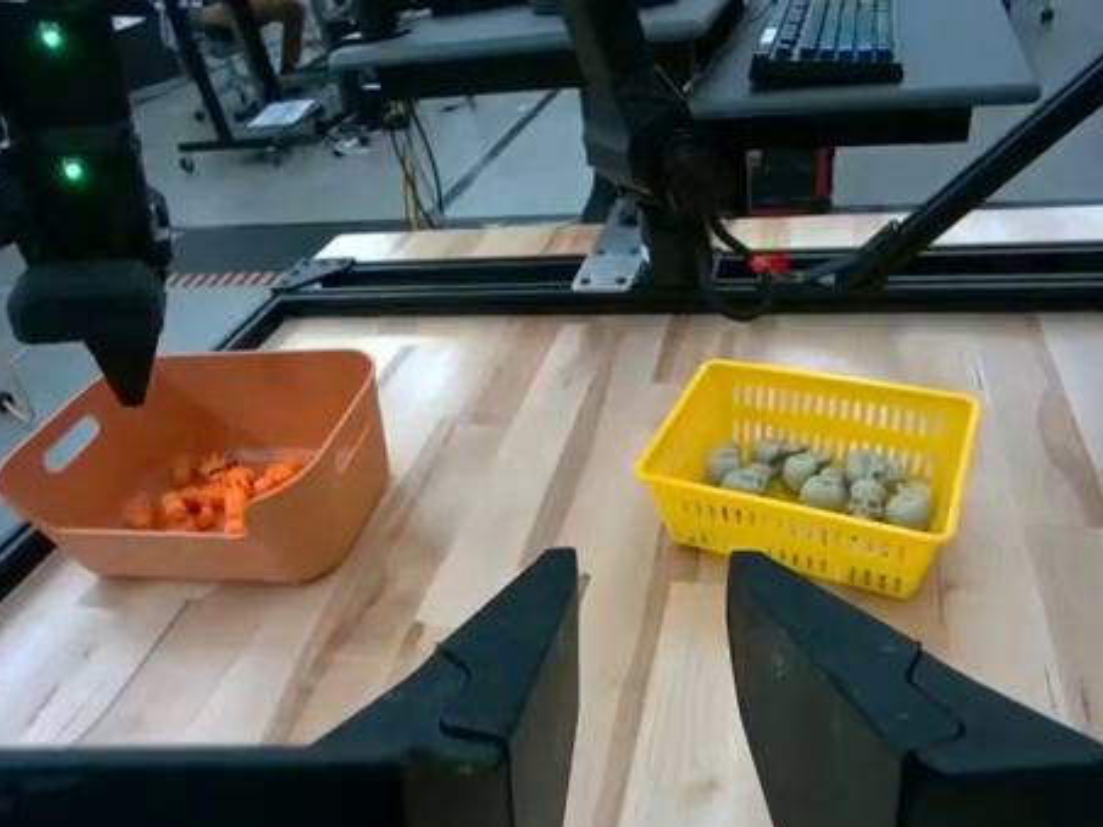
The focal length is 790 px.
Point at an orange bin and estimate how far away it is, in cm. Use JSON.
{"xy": [264, 406], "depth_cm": 53.1}
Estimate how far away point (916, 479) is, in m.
0.434
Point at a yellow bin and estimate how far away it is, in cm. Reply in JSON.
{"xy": [747, 401], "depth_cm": 47.0}
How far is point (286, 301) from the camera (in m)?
0.718
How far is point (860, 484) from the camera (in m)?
0.425
